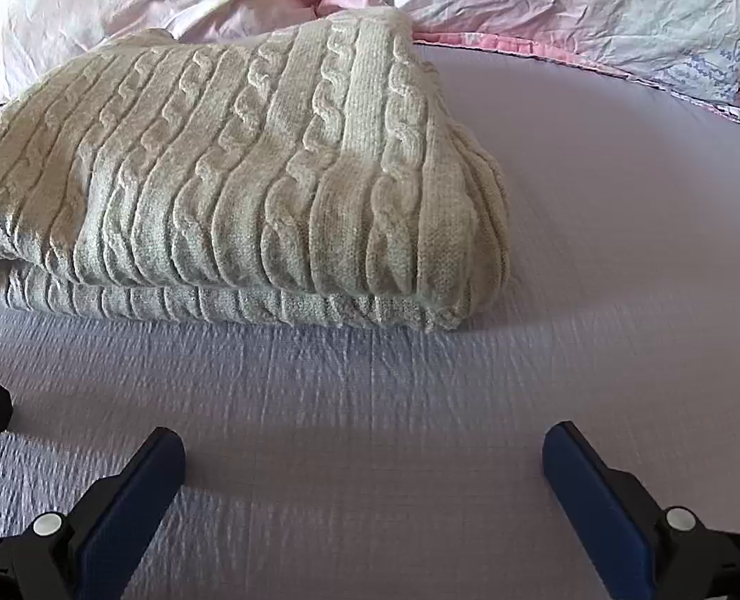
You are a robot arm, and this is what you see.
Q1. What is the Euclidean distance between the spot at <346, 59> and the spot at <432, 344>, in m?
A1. about 0.092m

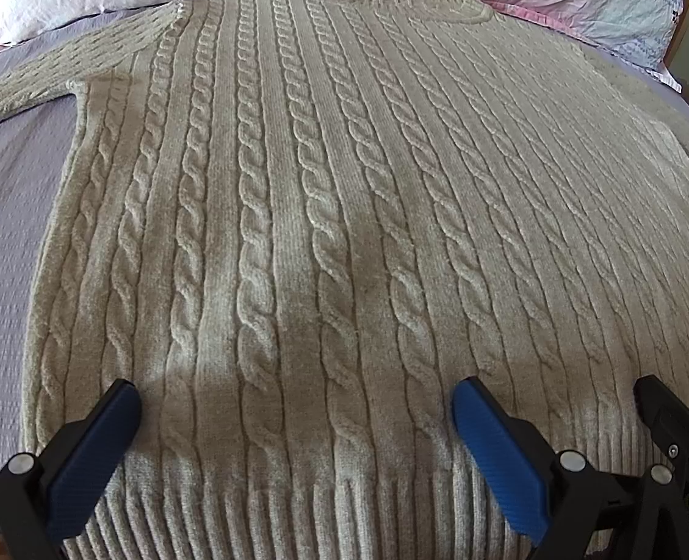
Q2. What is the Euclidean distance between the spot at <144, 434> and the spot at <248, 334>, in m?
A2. about 0.047m

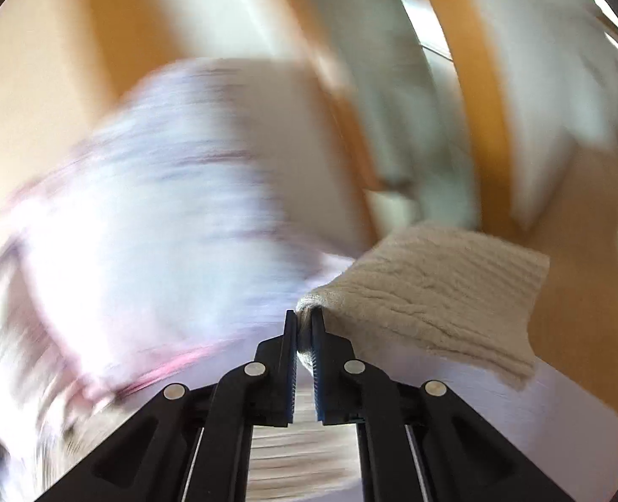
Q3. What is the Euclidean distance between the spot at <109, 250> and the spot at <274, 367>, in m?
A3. about 0.204m

